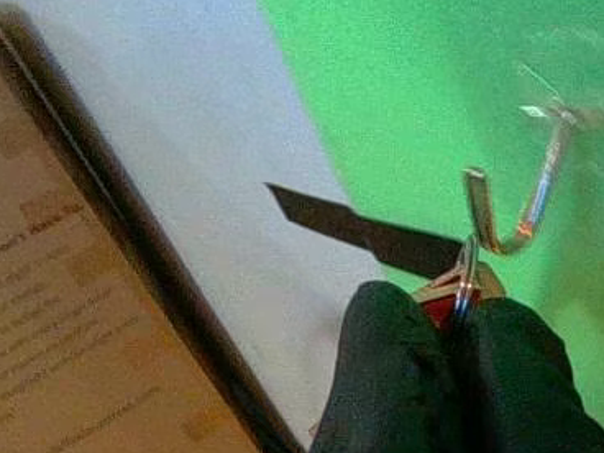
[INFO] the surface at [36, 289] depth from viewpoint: 48.6 cm.
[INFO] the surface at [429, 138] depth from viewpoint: 14.1 cm.
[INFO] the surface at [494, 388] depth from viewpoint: 6.8 cm.
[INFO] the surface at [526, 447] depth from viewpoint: 6.0 cm.
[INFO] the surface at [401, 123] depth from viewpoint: 14.9 cm.
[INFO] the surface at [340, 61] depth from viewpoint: 15.8 cm.
